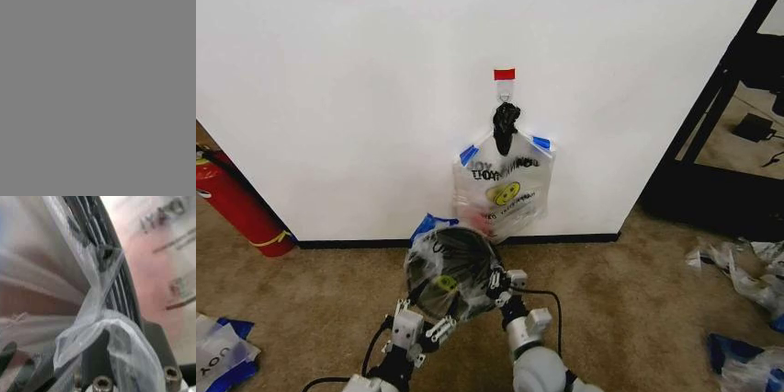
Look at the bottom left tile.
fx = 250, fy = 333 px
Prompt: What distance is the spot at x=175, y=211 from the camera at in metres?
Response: It's about 0.281 m away.

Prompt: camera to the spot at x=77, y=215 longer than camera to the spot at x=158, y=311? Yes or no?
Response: No.

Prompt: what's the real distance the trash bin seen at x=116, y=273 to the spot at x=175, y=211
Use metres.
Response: Close to 0.190 m.

